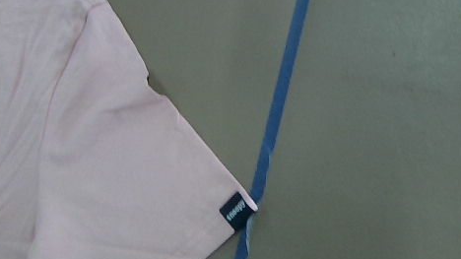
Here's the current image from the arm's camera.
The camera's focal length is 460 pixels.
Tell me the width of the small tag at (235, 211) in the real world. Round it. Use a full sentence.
The real-world width of the small tag at (235, 211) is close to 2 centimetres.
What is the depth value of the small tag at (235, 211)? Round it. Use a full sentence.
The small tag at (235, 211) sits 33 centimetres from the camera.
